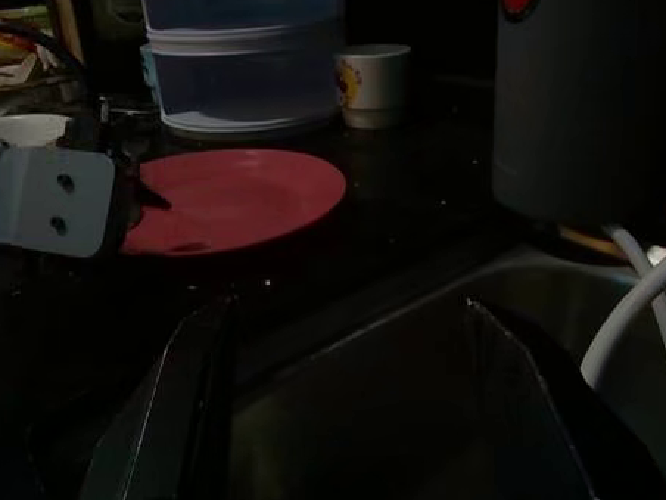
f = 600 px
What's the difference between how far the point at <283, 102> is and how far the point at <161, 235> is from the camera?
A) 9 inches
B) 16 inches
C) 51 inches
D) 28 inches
A) 9 inches
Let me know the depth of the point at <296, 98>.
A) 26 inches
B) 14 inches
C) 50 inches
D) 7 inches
A) 26 inches
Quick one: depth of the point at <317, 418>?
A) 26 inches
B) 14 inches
B) 14 inches
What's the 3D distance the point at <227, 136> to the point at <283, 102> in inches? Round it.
3 inches.
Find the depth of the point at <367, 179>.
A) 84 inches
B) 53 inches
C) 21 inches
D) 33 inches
C) 21 inches
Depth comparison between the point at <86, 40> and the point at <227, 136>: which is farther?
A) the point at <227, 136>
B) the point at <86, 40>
B) the point at <86, 40>
